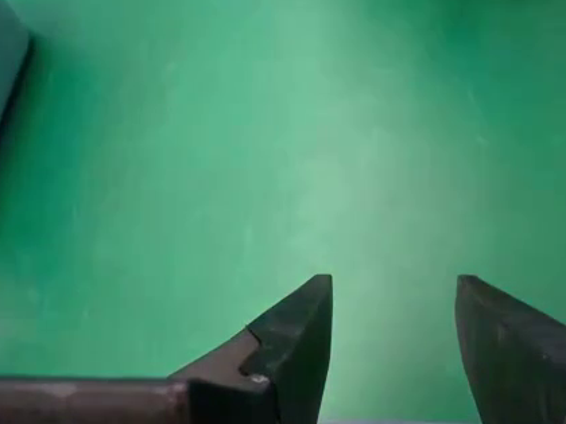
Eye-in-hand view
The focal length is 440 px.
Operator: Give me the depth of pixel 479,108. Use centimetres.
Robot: around 28 cm
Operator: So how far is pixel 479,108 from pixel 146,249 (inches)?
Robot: around 10 in
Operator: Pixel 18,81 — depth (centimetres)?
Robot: around 43 cm
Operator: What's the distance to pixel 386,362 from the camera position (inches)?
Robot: around 10 in
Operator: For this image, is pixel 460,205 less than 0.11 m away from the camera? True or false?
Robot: false
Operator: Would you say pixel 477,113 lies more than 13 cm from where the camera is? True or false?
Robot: true
